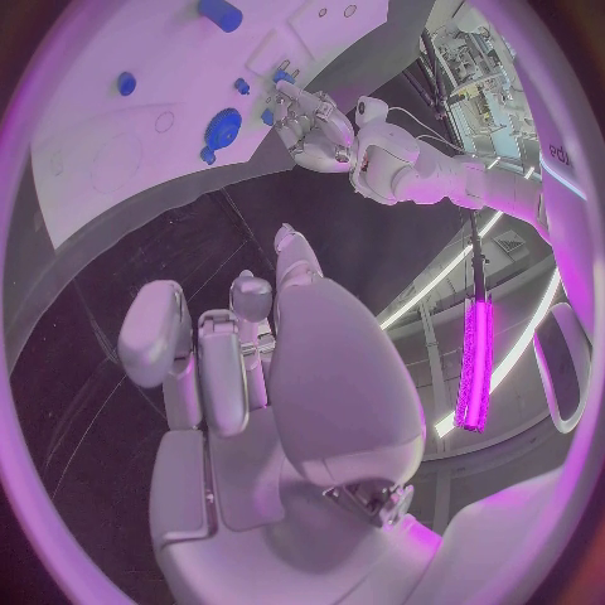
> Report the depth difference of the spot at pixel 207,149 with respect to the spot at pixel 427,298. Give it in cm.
-235.6
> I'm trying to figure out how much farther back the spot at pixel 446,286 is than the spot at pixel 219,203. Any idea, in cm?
167.5
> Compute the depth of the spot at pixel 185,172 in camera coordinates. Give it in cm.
21.5
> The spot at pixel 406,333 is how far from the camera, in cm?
252.8
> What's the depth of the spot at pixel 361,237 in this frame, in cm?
109.9
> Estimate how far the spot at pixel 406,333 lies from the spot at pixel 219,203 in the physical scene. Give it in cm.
297.9
